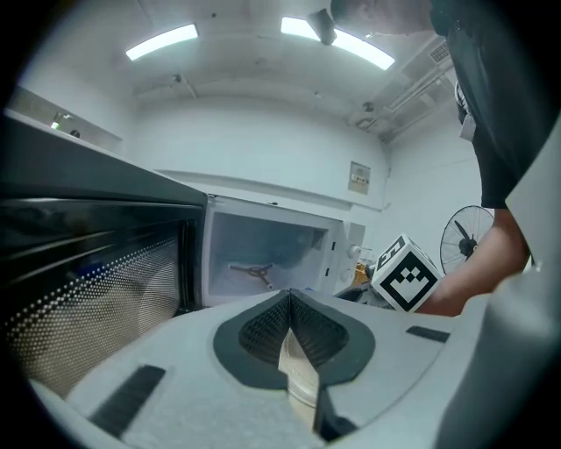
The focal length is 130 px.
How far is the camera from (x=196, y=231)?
178 mm

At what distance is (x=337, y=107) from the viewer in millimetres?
1800

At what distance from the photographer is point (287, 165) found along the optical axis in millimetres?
2024

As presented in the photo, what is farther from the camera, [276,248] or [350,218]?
[350,218]

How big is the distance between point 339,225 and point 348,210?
214.7 cm

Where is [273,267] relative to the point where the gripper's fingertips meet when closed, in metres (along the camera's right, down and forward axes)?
(-0.051, 0.108, 0.381)

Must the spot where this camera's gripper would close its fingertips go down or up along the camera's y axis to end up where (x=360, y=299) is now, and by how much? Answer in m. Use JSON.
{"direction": "down", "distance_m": 0.071}

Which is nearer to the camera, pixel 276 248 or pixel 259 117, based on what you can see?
pixel 276 248

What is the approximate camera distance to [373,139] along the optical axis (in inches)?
82.56

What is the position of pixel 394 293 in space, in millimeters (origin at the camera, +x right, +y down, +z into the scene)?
(122, 76, 111)

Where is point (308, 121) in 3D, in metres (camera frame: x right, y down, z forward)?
(0.434, -1.817, 1.970)

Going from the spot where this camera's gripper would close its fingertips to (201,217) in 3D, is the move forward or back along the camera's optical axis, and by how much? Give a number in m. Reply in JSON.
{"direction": "forward", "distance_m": 0.076}

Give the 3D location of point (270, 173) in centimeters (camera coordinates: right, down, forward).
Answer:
(-21.9, -81.7, 201.8)

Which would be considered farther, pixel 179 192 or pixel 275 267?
pixel 275 267

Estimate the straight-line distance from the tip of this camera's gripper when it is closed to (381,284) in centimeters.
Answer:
10.1

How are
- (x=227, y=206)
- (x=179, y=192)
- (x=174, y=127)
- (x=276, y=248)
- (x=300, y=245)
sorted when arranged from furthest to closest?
1. (x=174, y=127)
2. (x=276, y=248)
3. (x=300, y=245)
4. (x=227, y=206)
5. (x=179, y=192)

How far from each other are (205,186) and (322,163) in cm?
200.4

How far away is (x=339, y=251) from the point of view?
13.88 inches

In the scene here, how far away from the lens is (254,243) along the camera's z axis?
522 mm

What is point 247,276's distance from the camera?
1.239 feet

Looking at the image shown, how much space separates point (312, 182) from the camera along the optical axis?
2084 millimetres

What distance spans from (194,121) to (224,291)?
296.4cm

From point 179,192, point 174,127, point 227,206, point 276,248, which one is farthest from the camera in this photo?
point 174,127

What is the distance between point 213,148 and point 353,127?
2.590m

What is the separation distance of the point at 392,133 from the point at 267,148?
2.440m

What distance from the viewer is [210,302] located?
238mm

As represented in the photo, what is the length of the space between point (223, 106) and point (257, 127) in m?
0.830
